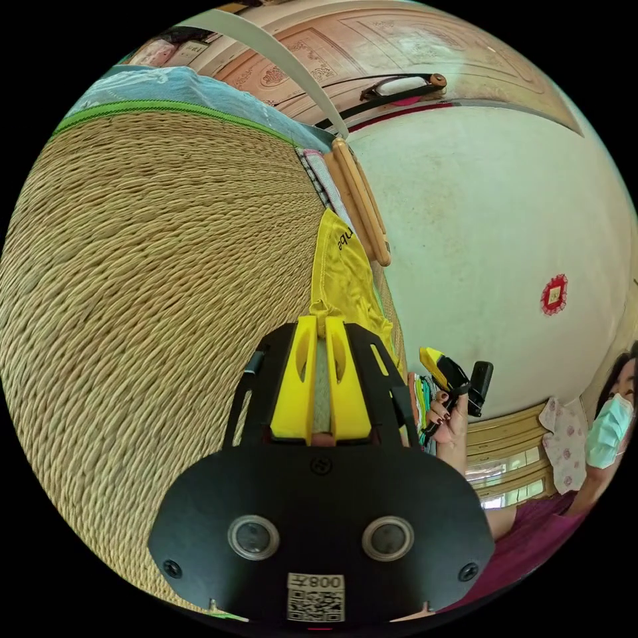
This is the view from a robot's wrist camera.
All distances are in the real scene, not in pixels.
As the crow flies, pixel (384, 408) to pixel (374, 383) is 0.013 m.
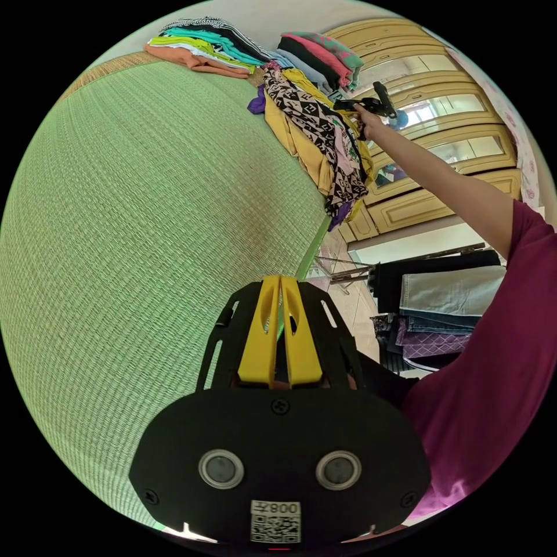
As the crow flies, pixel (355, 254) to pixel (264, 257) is 1.890 m.
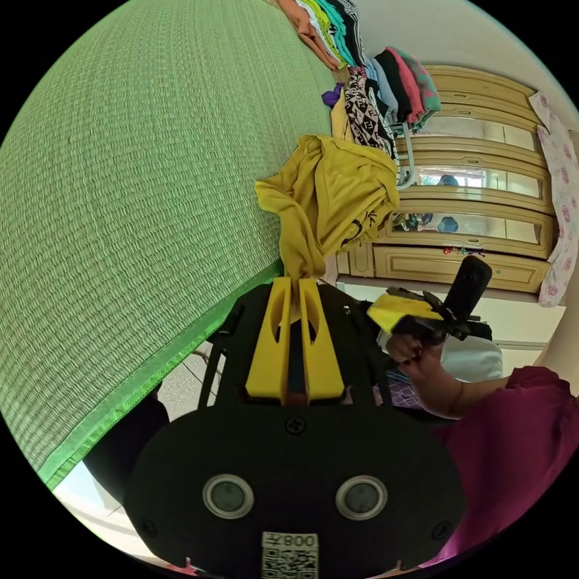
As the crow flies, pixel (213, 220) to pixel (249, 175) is 0.093 m.
